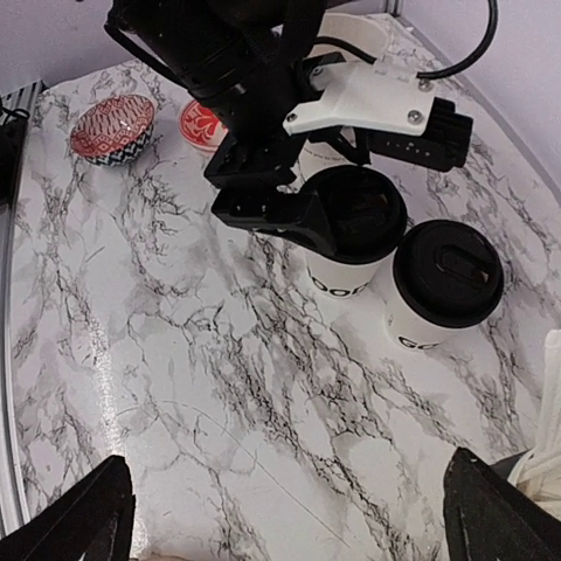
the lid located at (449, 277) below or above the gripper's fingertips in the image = Above.
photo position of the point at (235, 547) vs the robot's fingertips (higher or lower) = Lower.
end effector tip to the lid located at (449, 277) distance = 9 inches.
